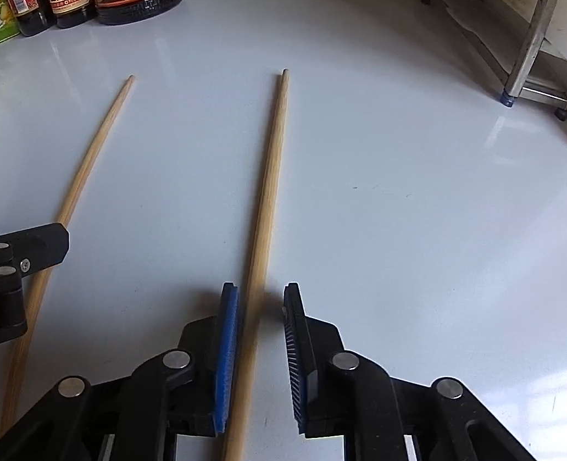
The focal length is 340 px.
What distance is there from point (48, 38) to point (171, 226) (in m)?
0.337

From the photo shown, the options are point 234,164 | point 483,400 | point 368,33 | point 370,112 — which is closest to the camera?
point 483,400

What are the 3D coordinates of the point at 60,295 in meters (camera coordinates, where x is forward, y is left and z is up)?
(0.125, 0.099, -0.030)

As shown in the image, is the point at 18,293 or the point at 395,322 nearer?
the point at 18,293

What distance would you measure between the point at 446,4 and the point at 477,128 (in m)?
0.189

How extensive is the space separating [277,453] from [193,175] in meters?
0.130

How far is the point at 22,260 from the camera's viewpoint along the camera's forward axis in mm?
97

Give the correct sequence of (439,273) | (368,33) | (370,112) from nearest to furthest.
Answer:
(439,273) → (370,112) → (368,33)

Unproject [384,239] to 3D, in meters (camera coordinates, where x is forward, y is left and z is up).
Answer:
(0.146, -0.045, -0.004)

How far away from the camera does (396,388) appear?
2.94 inches

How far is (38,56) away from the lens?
0.817ft

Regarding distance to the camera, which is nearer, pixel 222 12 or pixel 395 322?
pixel 395 322

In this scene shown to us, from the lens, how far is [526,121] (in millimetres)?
202

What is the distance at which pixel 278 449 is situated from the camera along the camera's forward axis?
100 mm

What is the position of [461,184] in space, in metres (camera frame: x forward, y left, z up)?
(0.165, -0.097, 0.024)

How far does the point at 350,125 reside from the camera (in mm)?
184

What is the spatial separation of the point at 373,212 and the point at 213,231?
73mm

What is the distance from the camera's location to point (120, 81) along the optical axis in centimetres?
20.9

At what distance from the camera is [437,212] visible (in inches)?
6.08

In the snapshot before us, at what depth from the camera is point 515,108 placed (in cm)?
20.9

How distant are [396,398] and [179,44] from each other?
27.7 centimetres

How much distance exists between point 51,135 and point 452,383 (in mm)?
246

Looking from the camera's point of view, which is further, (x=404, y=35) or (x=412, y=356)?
(x=404, y=35)
